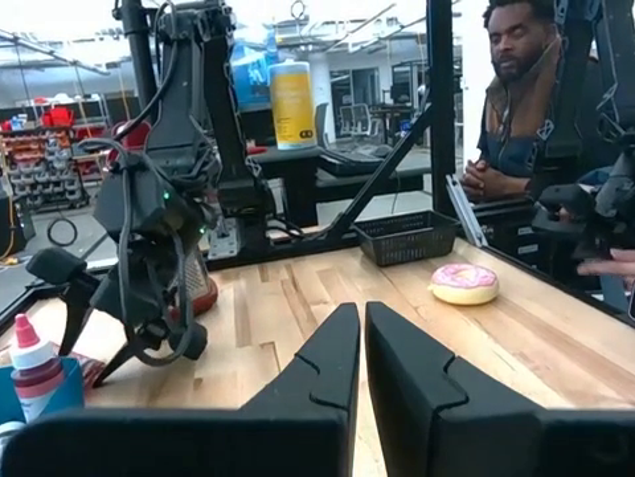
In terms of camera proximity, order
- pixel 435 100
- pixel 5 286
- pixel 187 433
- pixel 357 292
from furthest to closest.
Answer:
1. pixel 5 286
2. pixel 435 100
3. pixel 357 292
4. pixel 187 433

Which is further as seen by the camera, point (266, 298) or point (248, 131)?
point (248, 131)

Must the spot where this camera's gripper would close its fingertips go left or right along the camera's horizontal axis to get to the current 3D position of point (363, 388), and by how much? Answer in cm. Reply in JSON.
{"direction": "right", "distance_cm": 3.0}

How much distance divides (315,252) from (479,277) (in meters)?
0.32

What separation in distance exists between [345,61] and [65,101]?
2.77 m

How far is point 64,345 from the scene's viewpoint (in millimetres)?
434

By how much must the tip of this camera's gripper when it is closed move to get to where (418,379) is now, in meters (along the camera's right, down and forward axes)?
(0.004, 0.002, -0.042)

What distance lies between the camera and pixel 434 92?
74.3cm

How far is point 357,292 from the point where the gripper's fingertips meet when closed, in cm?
49.3

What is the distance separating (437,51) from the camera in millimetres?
722

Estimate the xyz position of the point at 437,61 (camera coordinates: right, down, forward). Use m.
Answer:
(0.204, -0.301, 0.727)

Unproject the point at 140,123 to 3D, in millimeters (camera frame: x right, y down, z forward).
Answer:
(-209, -136, 510)

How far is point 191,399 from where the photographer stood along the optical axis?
1.327ft

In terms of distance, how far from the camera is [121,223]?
14.24 inches

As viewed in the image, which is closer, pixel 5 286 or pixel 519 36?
pixel 519 36

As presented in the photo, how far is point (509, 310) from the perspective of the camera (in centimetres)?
49.6

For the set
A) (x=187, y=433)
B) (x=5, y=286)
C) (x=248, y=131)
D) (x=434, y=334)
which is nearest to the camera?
(x=187, y=433)

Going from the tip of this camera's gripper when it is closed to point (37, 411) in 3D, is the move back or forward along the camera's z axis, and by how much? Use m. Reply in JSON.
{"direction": "forward", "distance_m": 0.222}

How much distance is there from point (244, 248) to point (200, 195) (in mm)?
304

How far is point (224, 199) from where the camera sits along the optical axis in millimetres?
724

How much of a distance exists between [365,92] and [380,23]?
58.9 cm

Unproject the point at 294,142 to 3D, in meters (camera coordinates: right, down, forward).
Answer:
(-0.061, -0.255, 1.143)

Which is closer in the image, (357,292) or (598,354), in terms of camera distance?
(598,354)

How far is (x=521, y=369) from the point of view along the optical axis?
0.39 m

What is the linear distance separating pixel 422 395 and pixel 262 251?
2.327 ft

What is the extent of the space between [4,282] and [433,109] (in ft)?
12.72

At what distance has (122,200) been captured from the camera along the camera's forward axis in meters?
0.37
